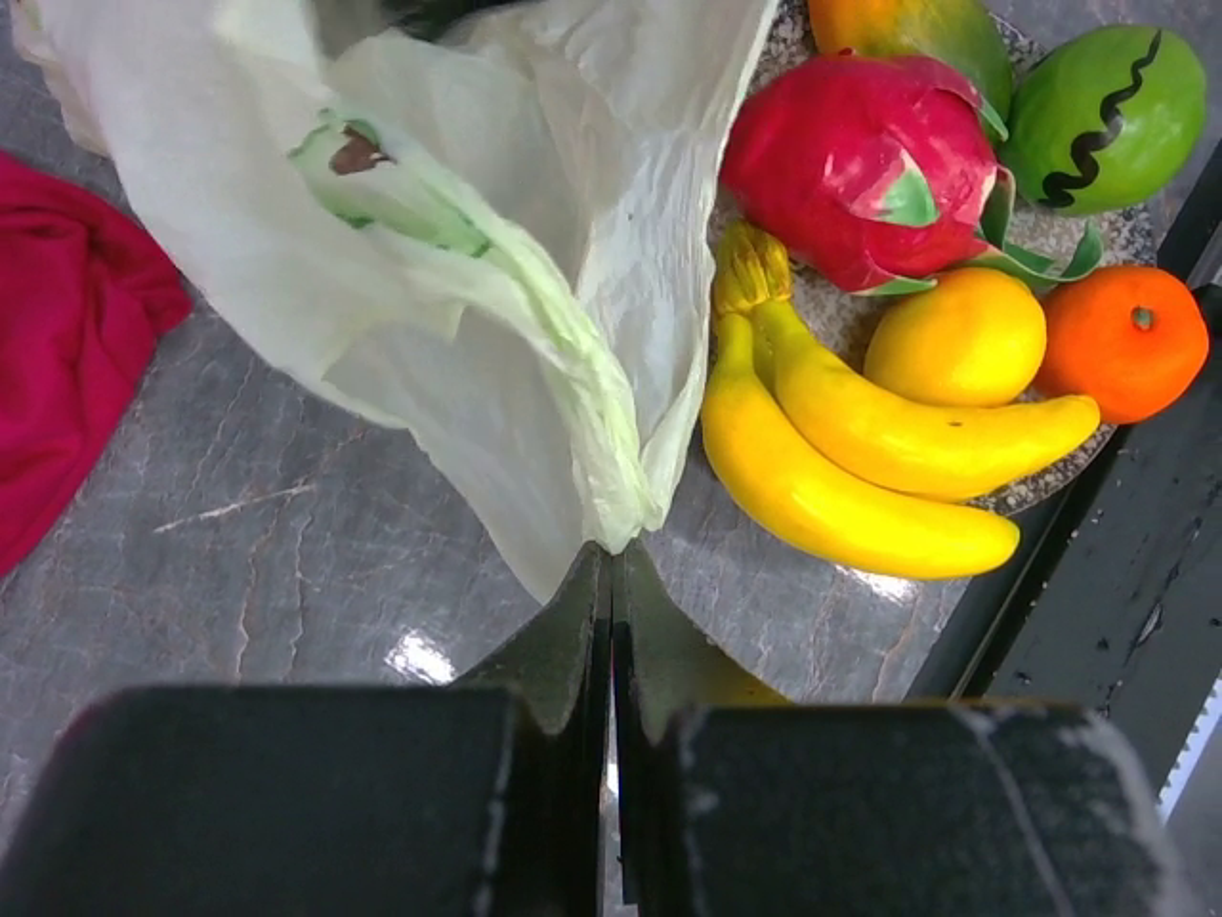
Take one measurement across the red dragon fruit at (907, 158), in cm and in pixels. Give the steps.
Real size ≈ 8.9 cm
Endpoints: (901, 58), (915, 289)
Size in pixels = √((915 - 901)² + (289 - 58)²) = 231 px
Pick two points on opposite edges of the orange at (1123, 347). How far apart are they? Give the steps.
Real size ≈ 7.2 cm
Endpoints: (1114, 423), (1134, 266)
Size in pixels = √((1134 - 1114)² + (423 - 266)²) = 158 px
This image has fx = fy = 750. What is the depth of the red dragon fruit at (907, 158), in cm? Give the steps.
Depth = focal length × real size / size in pixels = 750 × 8.9 / 231 = 28.9 cm
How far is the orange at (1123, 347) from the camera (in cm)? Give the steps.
Depth = focal length × real size / size in pixels = 750 × 7.2 / 158 = 34.2 cm
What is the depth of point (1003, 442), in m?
0.299
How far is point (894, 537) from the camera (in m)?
0.296
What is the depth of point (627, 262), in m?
0.176
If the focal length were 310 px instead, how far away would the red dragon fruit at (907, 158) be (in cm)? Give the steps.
Depth = focal length × real size / size in pixels = 310 × 8.9 / 231 = 11.9 cm
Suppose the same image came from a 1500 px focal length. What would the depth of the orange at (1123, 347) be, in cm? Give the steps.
Depth = focal length × real size / size in pixels = 1500 × 7.2 / 158 = 68.4 cm
